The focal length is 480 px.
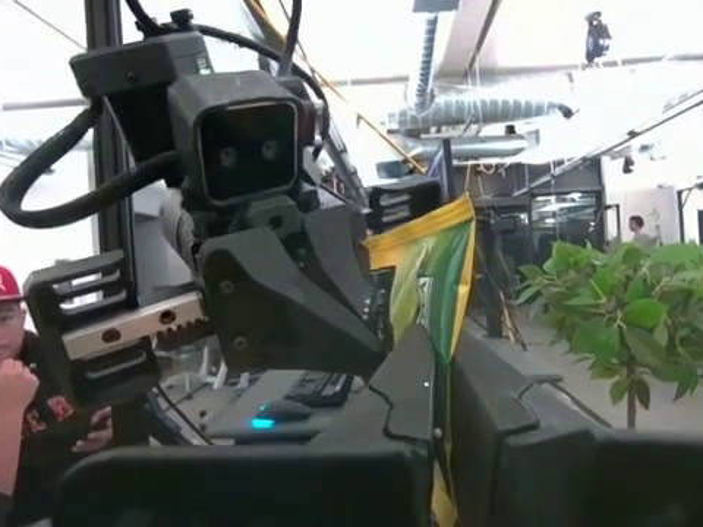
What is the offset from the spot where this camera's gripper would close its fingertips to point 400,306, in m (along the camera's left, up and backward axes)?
(0.006, 0.008, -0.014)

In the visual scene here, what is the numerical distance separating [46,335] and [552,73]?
198.70 inches

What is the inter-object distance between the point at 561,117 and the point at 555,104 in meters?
0.235

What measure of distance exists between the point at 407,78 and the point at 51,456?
4.050m

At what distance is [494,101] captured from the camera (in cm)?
454.5

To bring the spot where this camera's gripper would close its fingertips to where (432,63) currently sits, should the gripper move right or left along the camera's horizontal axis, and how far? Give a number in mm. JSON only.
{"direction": "right", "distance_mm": 655}

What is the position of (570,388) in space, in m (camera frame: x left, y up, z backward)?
(-1.838, -1.051, -3.832)

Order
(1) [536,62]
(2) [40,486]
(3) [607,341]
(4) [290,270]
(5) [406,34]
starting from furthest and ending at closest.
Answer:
(1) [536,62] > (5) [406,34] > (2) [40,486] > (3) [607,341] > (4) [290,270]

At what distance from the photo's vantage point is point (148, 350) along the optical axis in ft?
0.655

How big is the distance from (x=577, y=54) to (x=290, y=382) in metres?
4.169

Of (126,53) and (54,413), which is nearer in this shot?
(126,53)

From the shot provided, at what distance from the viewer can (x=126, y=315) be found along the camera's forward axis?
0.617ft

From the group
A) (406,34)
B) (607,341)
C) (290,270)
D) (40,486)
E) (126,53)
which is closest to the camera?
(290,270)

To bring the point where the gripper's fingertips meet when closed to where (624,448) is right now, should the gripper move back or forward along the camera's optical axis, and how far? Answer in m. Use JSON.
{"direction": "back", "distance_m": 0.072}

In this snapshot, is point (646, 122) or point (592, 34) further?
point (646, 122)

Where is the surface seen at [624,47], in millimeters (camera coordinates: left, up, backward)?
(-2368, 1873, -3924)

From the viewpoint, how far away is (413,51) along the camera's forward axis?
380.9 centimetres

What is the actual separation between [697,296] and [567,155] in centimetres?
486.0

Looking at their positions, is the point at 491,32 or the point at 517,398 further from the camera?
the point at 491,32

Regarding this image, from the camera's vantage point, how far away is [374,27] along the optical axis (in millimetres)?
3522

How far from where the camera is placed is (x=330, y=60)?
4025 mm

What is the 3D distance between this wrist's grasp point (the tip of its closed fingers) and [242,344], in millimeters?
107

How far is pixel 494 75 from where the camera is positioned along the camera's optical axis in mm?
4500

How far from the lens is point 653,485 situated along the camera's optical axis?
0.034m

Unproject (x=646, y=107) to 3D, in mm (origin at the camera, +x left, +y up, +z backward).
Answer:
(-2859, 1511, -4369)

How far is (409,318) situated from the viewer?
4.57 inches

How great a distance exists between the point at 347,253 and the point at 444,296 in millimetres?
97
